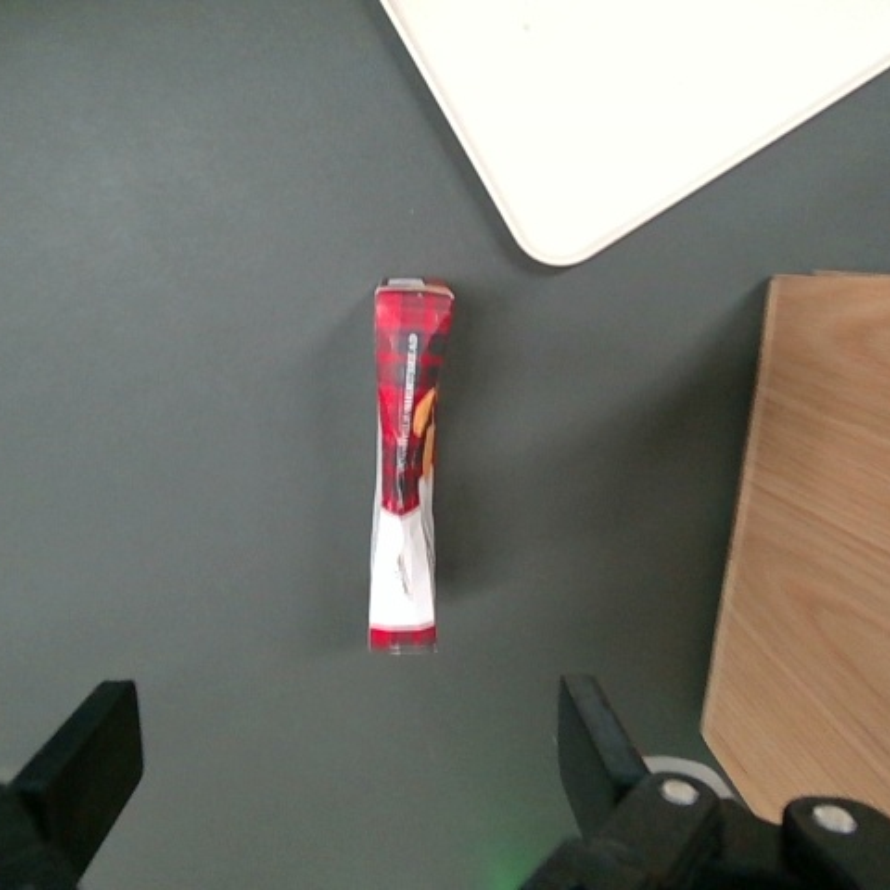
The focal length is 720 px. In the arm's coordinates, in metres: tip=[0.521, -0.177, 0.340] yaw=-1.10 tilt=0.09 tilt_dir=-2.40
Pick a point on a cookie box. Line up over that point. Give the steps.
Cookie box: pixel (408, 464)
Where the gripper would land: (363, 408)
Error right in the picture ≈ 0.025 m
Error up in the picture ≈ -0.010 m
Picture right, in the arm's axes = (cos(yaw), sin(yaw)) = (cos(-1.10), sin(-1.10)) = (0.454, -0.891)
Picture up, in the arm's axes = (-sin(yaw), cos(yaw)) = (0.891, 0.454)
Move = error right × picture right + error up × picture up = 0.025 × (0.454, -0.891) + (-0.010) × (0.891, 0.454) = (0.002, -0.027) m
Goal = tip + move = (0.521, -0.177) + (0.002, -0.027) = (0.523, -0.204) m
Length of the move = √(0.002² + (-0.027)²) = 0.027 m
Lined up before the move (within 0.02 m)? 0.027 ≥ 0.02, so no
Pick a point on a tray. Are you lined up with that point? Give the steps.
Tray: pixel (633, 112)
Where the gripper would land: (363, 408)
Error right in the picture ≈ 0.168 m
Error up in the picture ≈ 0.185 m
Picture right, in the arm's axes = (cos(yaw), sin(yaw)) = (cos(-1.10), sin(-1.10)) = (0.454, -0.891)
Picture up, in the arm's axes = (-sin(yaw), cos(yaw)) = (0.891, 0.454)
Move = error right × picture right + error up × picture up = 0.168 × (0.454, -0.891) + 0.185 × (0.891, 0.454) = (0.241, -0.066) m
Goal = tip + move = (0.521, -0.177) + (0.241, -0.066) = (0.762, -0.243) m
Length of the move = √(0.241² + (-0.066)²) = 0.250 m
Lined up (within 0.02 m)? 0.250 ≥ 0.02, so no
